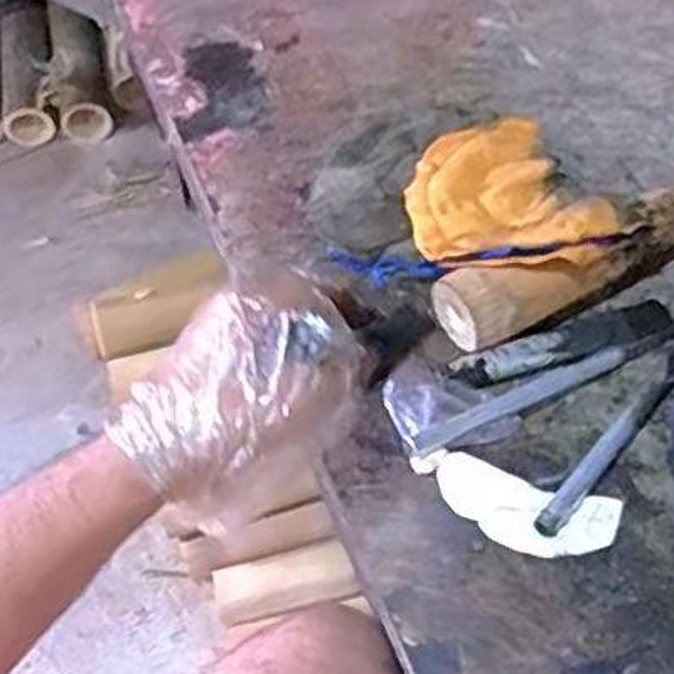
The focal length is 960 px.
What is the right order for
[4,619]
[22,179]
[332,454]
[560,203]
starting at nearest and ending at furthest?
[4,619], [332,454], [560,203], [22,179]

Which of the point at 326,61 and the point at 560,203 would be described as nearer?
the point at 560,203

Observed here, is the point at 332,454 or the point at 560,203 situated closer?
the point at 332,454

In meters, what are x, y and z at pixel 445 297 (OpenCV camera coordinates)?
(0.067, -0.024, 0.589)

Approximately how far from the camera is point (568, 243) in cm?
56.7

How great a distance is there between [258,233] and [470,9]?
28.7 cm

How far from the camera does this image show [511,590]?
19.70 inches

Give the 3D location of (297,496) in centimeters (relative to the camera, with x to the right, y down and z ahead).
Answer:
(-4.2, 17.0, 101.5)

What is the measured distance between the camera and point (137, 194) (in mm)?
1403

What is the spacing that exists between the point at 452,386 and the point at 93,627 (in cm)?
66.8

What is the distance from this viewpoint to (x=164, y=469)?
41.3cm

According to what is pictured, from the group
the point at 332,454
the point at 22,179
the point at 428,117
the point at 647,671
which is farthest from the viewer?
the point at 22,179

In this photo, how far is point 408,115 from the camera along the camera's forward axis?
72.0 centimetres

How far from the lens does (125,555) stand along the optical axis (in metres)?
1.122

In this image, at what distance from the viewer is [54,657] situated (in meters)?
1.046

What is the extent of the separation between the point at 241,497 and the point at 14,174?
1166 mm

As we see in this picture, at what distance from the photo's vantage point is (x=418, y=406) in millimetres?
557

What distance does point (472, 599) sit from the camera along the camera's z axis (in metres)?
0.500

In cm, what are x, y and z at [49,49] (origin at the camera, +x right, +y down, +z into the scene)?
(-42.8, -42.6, 148.2)

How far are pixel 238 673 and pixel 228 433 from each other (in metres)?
0.174

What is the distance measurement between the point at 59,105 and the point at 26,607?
1.191m

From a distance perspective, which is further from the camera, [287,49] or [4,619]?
[287,49]

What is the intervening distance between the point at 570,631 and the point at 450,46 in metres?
0.481
